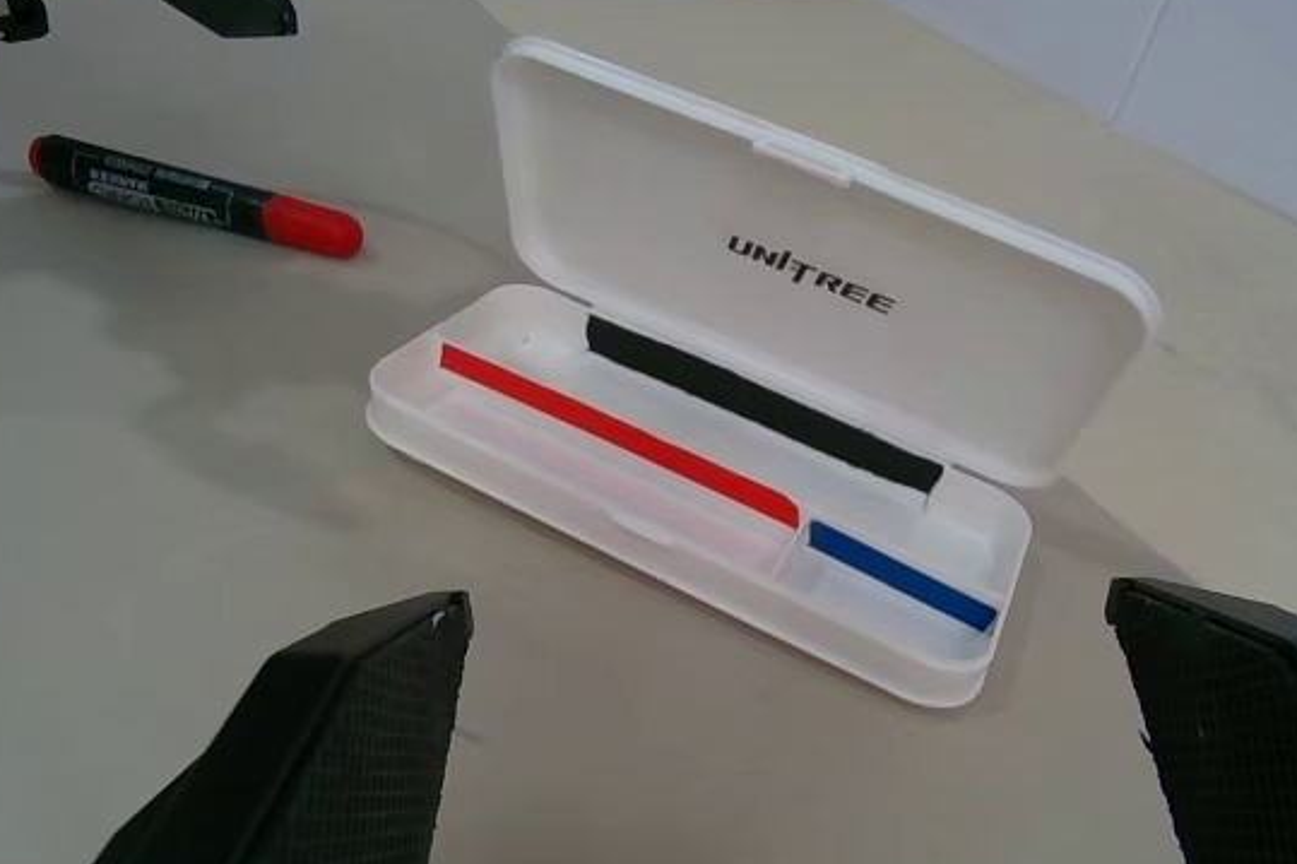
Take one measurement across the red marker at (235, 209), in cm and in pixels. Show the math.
True span ≈ 12.5 cm
Opposite edges: (29, 156), (362, 242)
Apparent span = √((362 − 29)² + (242 − 156)²) = 344 px
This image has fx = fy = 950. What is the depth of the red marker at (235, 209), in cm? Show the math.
Distance from the camera = focal length × true span / apparent span = 950 × 12.5 / 344 = 34.5 cm
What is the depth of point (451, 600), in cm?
9.7
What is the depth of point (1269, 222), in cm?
62.3
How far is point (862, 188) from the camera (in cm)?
23.0
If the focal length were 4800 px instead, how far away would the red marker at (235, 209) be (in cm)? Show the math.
Distance from the camera = focal length × true span / apparent span = 4800 × 12.5 / 344 = 174.4 cm
